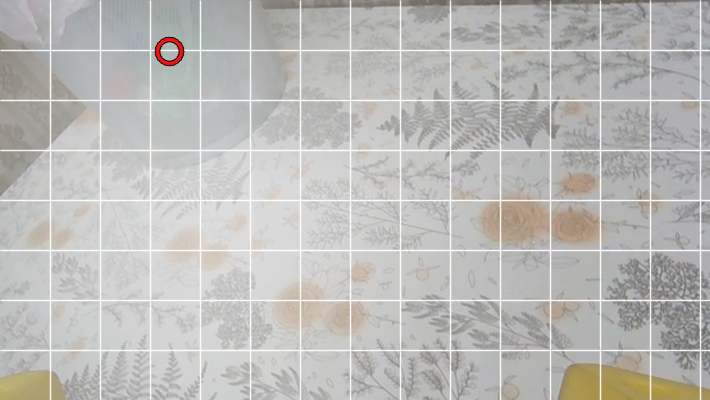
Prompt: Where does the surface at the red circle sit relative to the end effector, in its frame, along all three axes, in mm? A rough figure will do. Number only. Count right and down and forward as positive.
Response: (-121, -7, 392)

